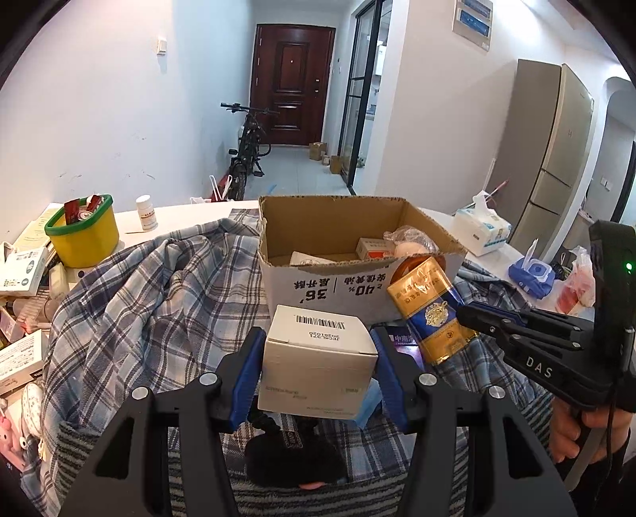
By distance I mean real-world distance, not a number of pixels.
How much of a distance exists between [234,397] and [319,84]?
4.12 metres

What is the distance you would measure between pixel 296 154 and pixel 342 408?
11.885ft

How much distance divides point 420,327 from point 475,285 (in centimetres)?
20.7

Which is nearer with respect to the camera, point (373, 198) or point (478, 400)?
point (478, 400)

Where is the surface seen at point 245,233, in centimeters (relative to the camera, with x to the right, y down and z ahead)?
(-10.9, -5.3, 35.6)

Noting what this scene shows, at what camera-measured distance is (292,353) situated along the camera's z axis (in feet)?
0.32

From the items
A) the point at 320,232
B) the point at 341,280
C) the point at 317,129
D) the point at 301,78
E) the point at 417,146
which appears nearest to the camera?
the point at 341,280

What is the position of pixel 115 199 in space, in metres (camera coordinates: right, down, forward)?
(-0.758, -0.257, 0.653)

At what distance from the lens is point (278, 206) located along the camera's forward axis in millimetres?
270

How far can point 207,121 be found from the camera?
1.53 m

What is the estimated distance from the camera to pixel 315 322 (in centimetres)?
12.1

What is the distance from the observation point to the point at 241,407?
0.226ft

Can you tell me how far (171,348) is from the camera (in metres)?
0.20

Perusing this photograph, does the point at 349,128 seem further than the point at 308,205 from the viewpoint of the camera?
Yes

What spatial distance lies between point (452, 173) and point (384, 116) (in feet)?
2.09

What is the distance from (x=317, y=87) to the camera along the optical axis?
3040 millimetres

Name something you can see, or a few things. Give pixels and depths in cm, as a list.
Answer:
- white box (318, 360): 9.9 cm
- open cardboard box (358, 286): 21.7 cm

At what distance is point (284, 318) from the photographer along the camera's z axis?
0.12 meters
